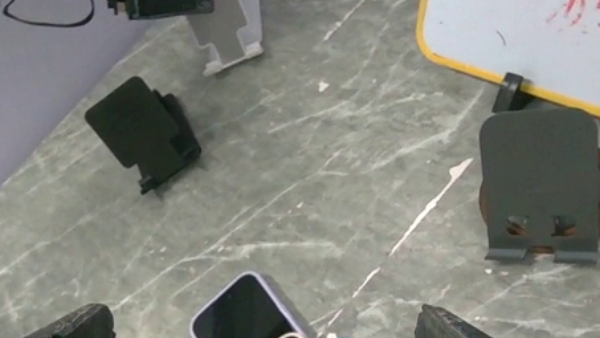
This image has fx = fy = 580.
Prompt: Moving the dark grey bracket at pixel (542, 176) the least distance sideways to touch a side border, which border, right or left, would it touch?
A. right
B. left
Response: A. right

Prompt: Which of the image's two halves, left or right, should you print if you want the black stand at pixel (137, 119) in the print?
A. left
B. right
Response: A. left

